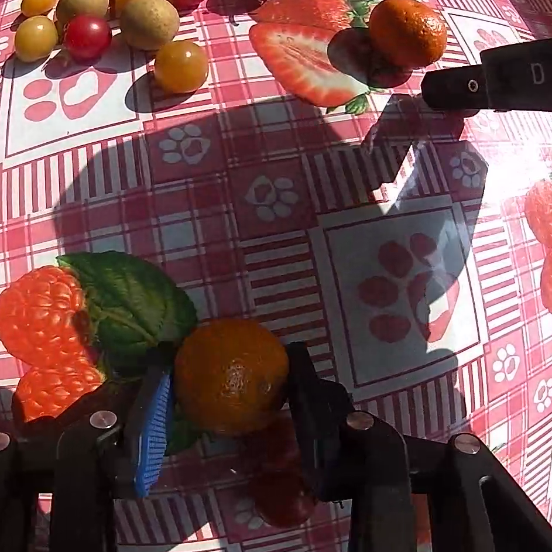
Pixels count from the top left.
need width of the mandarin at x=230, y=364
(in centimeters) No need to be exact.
Just about 3 cm.
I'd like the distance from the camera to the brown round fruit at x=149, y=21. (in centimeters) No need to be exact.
Maybe 12 cm.
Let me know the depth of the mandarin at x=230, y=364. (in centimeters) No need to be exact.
The camera is 10 cm from the mandarin at x=230, y=364.
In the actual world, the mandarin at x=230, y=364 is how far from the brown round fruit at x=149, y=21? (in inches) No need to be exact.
It comes to 5 in.
